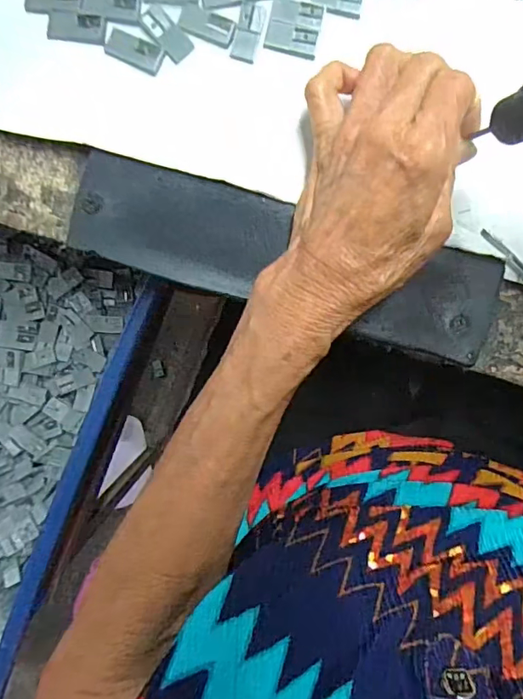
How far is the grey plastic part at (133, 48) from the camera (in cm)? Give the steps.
Edges: (107, 38), (162, 63)
Real size ≈ 3.0 cm
Apparent size = √((162 − 107)² + (63 − 38)²) = 60 px
Focal length ≈ 490 px
Distance from the camera = focal length × real size ÷ apparent size = 490 × 3.0 ÷ 60 = 24.5 cm
